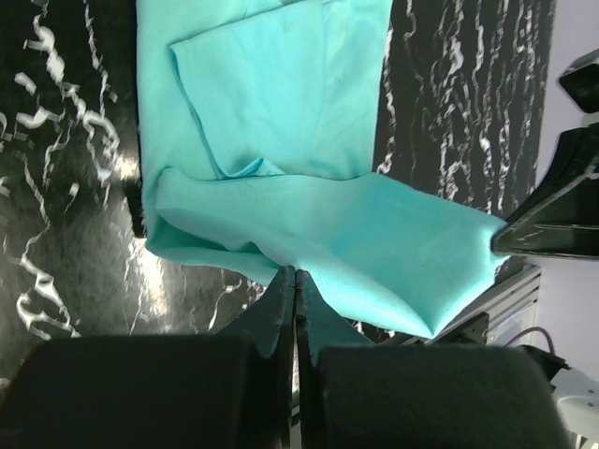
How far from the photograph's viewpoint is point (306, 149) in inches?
13.14

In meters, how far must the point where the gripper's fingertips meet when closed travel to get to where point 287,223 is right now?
0.155

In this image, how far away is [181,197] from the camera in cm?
26.5

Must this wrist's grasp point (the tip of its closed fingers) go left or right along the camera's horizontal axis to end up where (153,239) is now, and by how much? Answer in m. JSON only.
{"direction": "left", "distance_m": 0.106}

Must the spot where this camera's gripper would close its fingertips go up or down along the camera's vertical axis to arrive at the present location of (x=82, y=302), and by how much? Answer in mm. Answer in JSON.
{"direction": "down", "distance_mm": 35}

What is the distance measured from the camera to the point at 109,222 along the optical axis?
26.0 centimetres

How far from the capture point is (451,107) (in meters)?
0.462

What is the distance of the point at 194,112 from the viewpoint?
274 mm

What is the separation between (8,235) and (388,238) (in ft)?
0.852

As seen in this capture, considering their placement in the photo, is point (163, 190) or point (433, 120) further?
point (433, 120)

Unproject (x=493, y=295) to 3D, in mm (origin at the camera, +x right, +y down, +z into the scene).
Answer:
(342, 119, 643)

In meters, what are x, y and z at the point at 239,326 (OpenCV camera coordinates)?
(-0.014, 0.023, 0.085)

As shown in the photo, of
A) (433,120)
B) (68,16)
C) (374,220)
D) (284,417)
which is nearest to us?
(284,417)

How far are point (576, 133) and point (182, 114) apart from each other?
30.3cm

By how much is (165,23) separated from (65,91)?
0.080m

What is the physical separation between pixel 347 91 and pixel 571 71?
0.182 metres

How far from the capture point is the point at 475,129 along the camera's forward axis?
19.86 inches

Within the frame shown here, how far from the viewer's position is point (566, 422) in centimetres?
42.4

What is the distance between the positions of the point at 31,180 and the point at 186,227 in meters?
0.100

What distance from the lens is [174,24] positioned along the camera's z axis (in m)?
0.252

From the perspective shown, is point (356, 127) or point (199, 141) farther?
point (356, 127)

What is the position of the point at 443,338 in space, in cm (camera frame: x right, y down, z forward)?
(22.1, 17.2, 56.5)

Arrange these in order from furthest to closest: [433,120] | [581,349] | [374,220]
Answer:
[581,349], [433,120], [374,220]

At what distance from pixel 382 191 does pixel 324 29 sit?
151mm

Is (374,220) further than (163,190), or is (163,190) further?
(374,220)

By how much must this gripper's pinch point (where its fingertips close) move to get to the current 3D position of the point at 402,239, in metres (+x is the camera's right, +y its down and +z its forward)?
(0.080, -0.010, 0.132)

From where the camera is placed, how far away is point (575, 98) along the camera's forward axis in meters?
0.300
